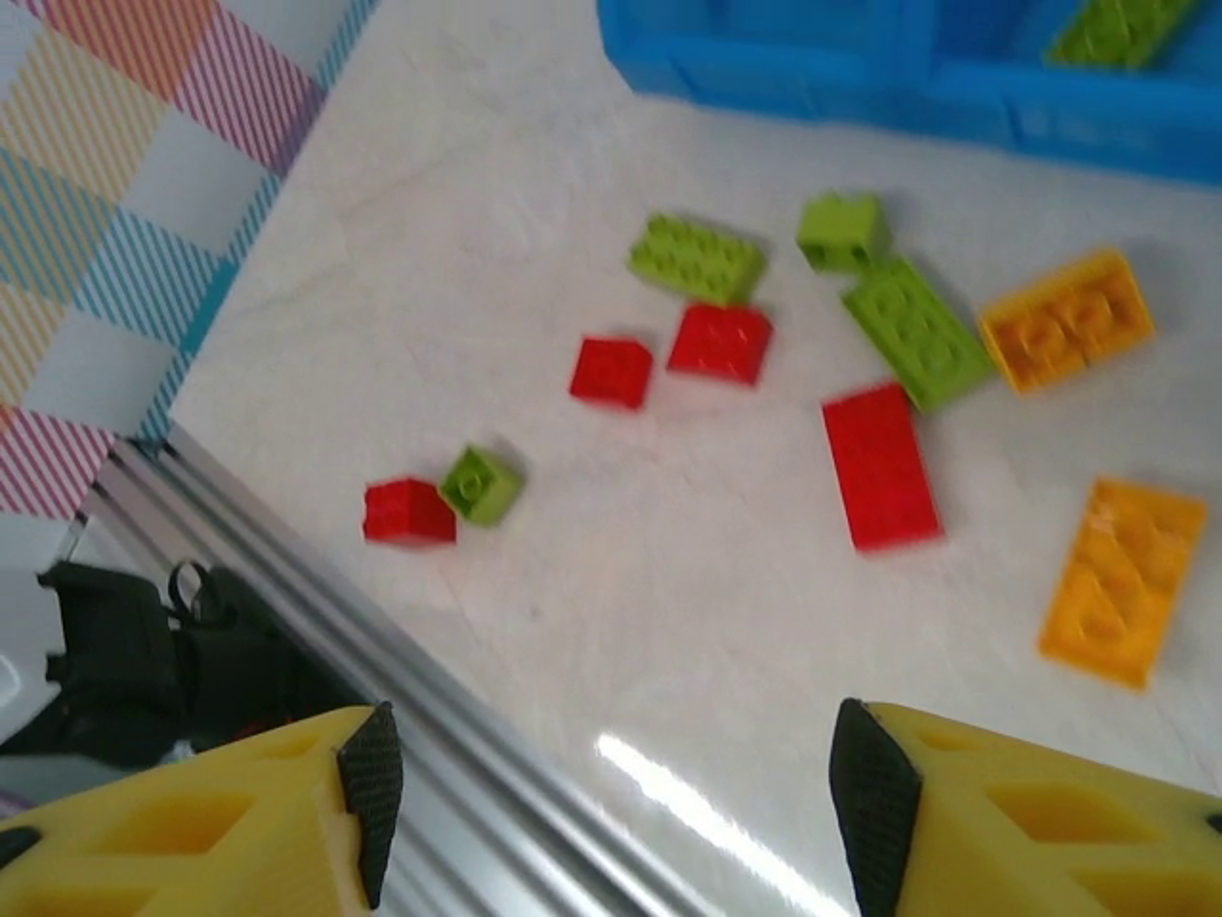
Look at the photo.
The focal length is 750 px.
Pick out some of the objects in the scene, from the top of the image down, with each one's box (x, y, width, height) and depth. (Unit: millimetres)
blue plastic bin: [598, 0, 624, 183]; 273 mm
green toy brick: [796, 195, 96, 80]; 309 mm
green toy brick: [628, 214, 140, 92]; 364 mm
orange toy brick: [980, 248, 175, 146]; 262 mm
green toy brick: [844, 258, 151, 153]; 299 mm
red toy brick: [668, 304, 105, 82]; 339 mm
red toy brick: [569, 338, 84, 73]; 362 mm
red toy brick: [823, 382, 118, 170]; 292 mm
green toy brick: [437, 447, 86, 80]; 388 mm
red toy brick: [363, 478, 93, 70]; 388 mm
orange toy brick: [1039, 480, 168, 210]; 240 mm

